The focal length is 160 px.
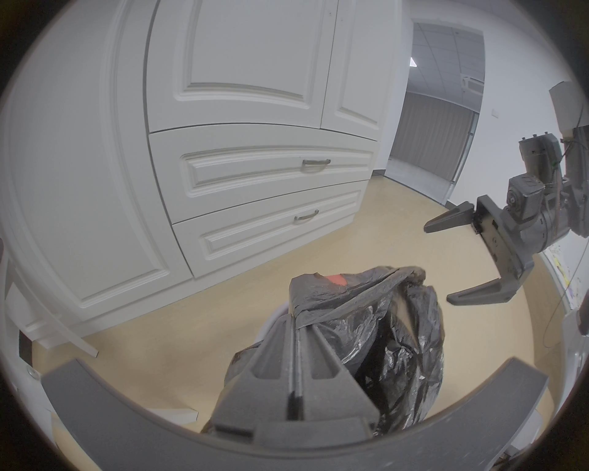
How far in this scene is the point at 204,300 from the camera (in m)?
0.428

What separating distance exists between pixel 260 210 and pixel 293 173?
0.442 feet

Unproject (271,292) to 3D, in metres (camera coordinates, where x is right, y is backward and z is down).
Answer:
(-0.074, -0.486, 0.181)

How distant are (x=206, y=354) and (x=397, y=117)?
2733mm

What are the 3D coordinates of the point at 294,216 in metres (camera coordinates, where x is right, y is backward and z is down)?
(0.000, -0.524, -0.063)

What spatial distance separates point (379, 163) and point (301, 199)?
76.93 inches

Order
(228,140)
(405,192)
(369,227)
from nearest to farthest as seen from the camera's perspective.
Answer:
(228,140) → (369,227) → (405,192)

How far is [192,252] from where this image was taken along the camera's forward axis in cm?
35.4

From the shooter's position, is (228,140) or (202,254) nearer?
(228,140)

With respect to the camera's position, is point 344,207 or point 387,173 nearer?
point 344,207

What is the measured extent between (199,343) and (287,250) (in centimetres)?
43.0

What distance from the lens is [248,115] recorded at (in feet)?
0.864

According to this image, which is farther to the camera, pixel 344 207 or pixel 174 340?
pixel 344 207

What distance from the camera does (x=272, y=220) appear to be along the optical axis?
472 mm

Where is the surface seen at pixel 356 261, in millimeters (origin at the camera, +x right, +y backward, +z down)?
(258, -635, 107)

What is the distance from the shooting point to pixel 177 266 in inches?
13.54

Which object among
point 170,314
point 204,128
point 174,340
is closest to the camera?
point 204,128

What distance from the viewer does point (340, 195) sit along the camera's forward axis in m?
0.627

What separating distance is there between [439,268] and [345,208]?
60.2 cm

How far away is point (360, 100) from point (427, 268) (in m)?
0.785

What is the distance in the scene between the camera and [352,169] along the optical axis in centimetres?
57.2

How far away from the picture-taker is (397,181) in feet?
6.461

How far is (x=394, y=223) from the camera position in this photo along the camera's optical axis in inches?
37.24
